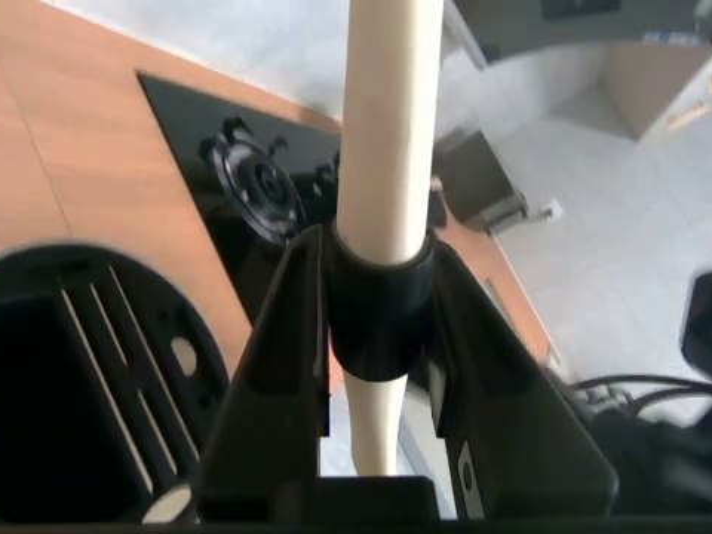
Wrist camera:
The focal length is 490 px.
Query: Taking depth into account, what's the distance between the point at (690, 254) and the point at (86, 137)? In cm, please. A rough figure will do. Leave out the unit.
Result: 209
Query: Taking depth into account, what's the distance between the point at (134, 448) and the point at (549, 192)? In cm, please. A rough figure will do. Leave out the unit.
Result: 211
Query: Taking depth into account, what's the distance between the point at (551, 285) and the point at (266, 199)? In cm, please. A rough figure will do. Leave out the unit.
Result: 169
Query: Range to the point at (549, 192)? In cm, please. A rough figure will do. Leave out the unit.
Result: 207
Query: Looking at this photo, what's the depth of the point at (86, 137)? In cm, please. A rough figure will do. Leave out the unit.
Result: 48
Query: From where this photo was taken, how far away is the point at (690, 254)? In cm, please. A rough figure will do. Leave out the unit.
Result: 188
